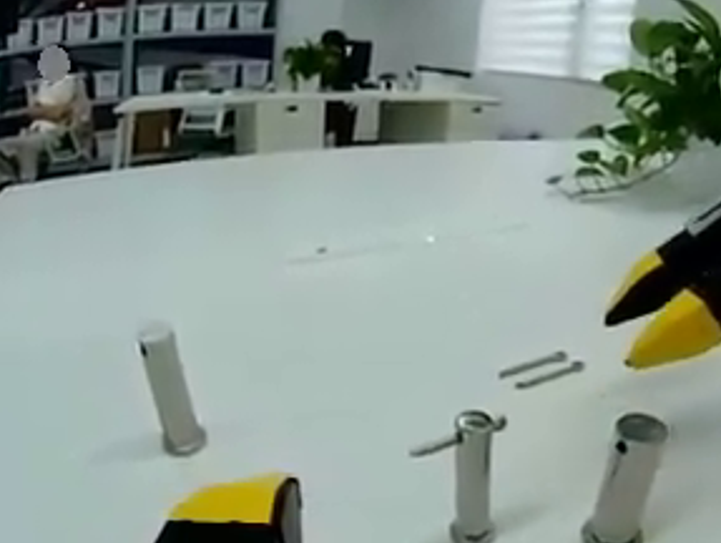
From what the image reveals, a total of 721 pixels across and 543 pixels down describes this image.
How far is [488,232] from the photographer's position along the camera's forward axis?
0.587 m

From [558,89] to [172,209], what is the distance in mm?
3256

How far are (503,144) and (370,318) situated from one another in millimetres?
961

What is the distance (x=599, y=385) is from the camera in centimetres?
29.7

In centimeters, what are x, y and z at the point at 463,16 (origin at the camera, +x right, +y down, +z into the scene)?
(80.0, -228.3, 433.6)

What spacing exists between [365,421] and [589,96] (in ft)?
10.890

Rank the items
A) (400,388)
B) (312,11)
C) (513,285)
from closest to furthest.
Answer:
1. (400,388)
2. (513,285)
3. (312,11)

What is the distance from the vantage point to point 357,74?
12.012 feet

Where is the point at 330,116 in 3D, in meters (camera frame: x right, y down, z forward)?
(-0.260, -1.103, 3.790)

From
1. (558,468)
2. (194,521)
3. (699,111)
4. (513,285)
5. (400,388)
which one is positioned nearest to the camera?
(194,521)

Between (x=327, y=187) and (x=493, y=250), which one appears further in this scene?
(x=327, y=187)

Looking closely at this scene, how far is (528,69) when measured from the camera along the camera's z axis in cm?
359.8

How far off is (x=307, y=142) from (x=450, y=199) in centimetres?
236.5

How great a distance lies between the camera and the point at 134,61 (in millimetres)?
4422

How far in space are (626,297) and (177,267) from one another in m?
0.403

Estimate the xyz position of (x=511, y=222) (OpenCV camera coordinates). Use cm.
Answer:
(18.1, -5.9, 62.1)

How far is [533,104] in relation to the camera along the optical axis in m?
3.545

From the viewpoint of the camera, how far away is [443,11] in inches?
182.61

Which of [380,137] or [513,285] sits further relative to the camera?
[380,137]

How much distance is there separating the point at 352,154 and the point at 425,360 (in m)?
0.790

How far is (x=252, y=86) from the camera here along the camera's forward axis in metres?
4.904

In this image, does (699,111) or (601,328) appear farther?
(699,111)

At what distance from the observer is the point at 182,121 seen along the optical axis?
4400mm
